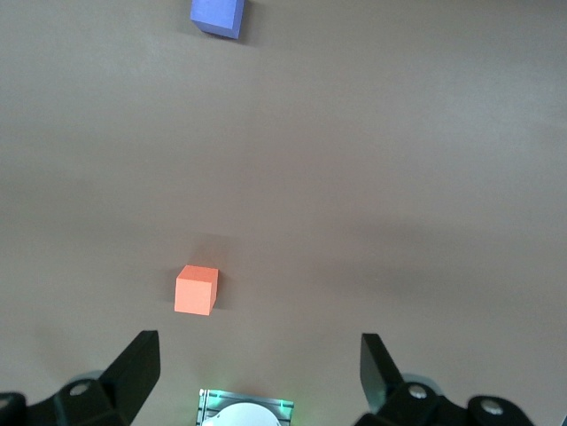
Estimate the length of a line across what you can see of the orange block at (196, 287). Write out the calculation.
True size ≈ 8.1 cm
Edges: (193, 312), (199, 267)
Size in the image = √((199 - 193)² + (312 - 267)²) = 45 px
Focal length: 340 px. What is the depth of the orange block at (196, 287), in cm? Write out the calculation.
Depth = focal length · true size / size in the image = 340 · 8.1 / 45 = 61.2 cm
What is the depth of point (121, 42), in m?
0.535
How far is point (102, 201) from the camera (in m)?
0.599
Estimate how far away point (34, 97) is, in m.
0.554
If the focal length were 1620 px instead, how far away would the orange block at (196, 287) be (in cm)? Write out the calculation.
Depth = focal length · true size / size in the image = 1620 · 8.1 / 45 = 291.6 cm
